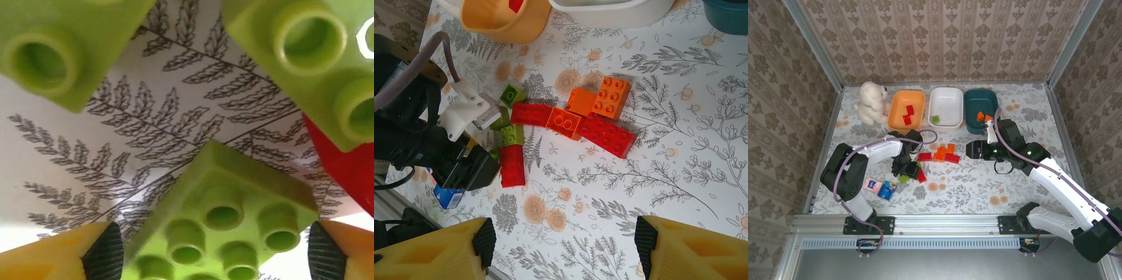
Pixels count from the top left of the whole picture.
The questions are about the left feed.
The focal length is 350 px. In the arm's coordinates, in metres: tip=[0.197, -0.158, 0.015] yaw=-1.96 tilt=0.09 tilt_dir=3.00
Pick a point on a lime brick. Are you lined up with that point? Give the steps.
Lime brick: pixel (210, 248)
Going straight down, the gripper lands at: (215, 237)
Error right in the picture ≈ -0.002 m
Error up in the picture ≈ 0.001 m
Picture right, in the arm's axes = (cos(yaw), sin(yaw)) = (cos(-1.96), sin(-1.96)) = (-0.379, -0.925)
Picture up, in the arm's axes = (-sin(yaw), cos(yaw)) = (0.925, -0.379)
Move = error right × picture right + error up × picture up = -0.002 × (-0.379, -0.925) + 0.001 × (0.925, -0.379) = (0.002, 0.001) m
Goal = tip + move = (0.197, -0.158) + (0.002, 0.001) = (0.199, -0.157) m
Distance to move = √(0.002² + 0.001²) = 0.002 m
Lined up (within 0.02 m)? 0.002 < 0.02, so yes
